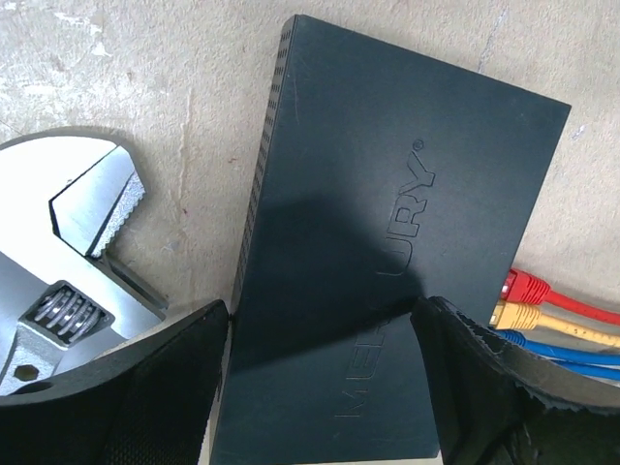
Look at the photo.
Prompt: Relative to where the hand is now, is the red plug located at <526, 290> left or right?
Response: right

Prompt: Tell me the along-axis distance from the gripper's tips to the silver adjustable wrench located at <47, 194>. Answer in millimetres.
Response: 7

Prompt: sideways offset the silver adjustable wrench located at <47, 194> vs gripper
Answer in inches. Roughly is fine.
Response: left: 3

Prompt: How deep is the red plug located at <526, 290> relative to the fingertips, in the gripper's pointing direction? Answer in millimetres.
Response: 21

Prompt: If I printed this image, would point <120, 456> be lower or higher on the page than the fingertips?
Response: lower

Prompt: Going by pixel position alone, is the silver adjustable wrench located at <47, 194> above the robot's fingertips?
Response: yes

